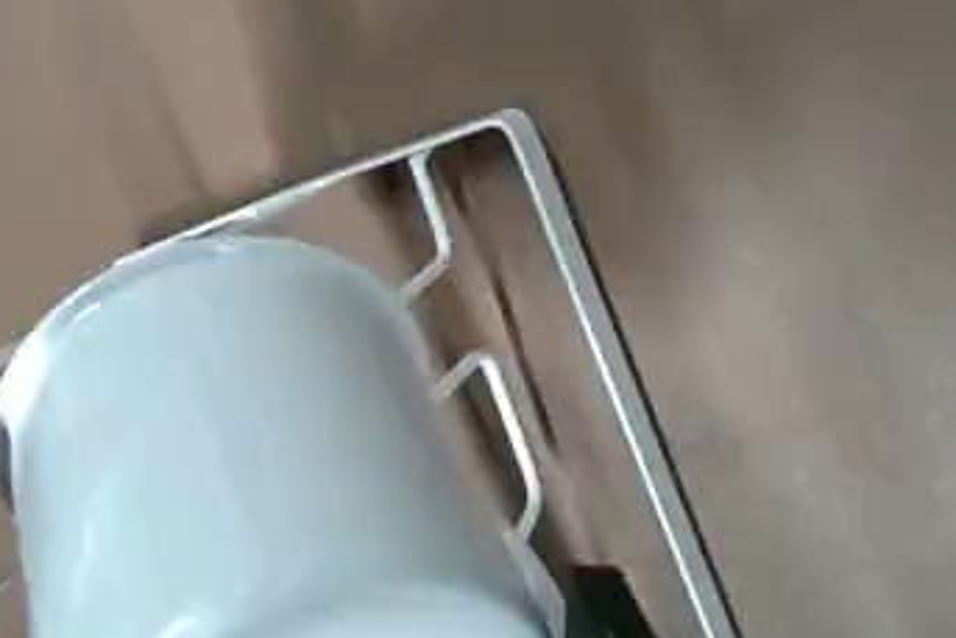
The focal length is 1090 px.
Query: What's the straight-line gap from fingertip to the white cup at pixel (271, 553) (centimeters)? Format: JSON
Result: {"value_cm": 4.2}
